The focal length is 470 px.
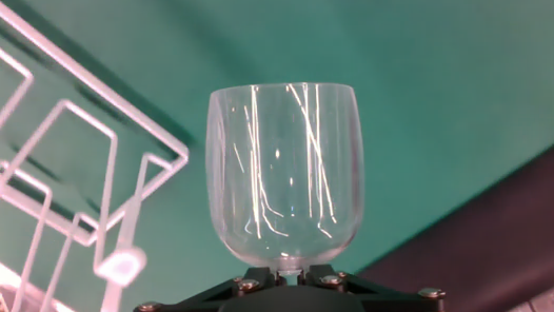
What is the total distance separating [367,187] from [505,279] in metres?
0.19

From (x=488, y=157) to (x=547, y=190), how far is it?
75 millimetres

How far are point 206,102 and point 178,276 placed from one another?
19.9 cm

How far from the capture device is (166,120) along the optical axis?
0.40 metres

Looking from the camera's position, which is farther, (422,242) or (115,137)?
(422,242)

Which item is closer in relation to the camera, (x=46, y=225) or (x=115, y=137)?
(x=115, y=137)

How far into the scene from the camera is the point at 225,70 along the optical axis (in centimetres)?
37.9

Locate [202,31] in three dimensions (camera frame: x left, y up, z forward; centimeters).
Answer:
(5.6, 9.4, 35.9)

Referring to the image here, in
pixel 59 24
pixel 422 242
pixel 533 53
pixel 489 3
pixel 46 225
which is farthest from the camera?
pixel 422 242

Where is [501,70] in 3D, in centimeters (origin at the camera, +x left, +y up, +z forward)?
(-19.6, 7.5, 40.9)

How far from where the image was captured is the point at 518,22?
38.7cm

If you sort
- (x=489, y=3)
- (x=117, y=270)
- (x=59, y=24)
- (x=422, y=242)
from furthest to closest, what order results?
1. (x=422, y=242)
2. (x=489, y=3)
3. (x=59, y=24)
4. (x=117, y=270)

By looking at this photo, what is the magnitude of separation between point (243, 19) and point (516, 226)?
34.6 cm

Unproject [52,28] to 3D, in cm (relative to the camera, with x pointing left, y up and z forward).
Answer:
(16.0, 9.1, 34.6)

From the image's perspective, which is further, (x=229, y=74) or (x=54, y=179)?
(x=54, y=179)

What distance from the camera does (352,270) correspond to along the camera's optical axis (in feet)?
1.70

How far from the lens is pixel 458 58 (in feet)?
1.31

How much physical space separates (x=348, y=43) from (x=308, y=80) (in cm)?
4.4

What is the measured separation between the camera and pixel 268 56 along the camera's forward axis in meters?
0.38

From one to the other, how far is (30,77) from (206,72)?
0.423 feet

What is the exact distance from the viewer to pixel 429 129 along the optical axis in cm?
43.3

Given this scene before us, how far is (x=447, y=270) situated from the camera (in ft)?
1.65

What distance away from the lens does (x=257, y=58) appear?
37.6 centimetres
